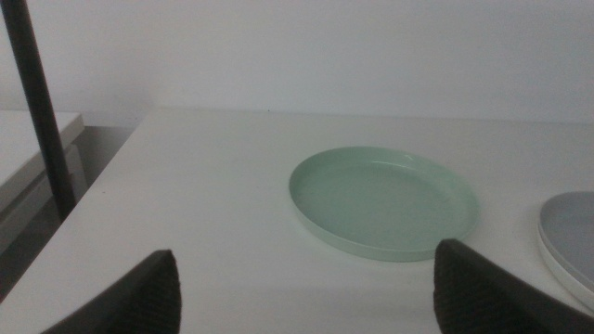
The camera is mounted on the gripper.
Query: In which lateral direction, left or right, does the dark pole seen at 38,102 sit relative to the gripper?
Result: Confirmed: left.
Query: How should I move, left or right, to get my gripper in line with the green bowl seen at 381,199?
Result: From what I can see, right.
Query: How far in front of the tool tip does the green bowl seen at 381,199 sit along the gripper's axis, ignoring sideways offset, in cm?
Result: I'd say 28.9 centimeters.
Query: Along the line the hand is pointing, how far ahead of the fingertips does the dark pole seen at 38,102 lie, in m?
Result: About 0.264 meters, forward only.
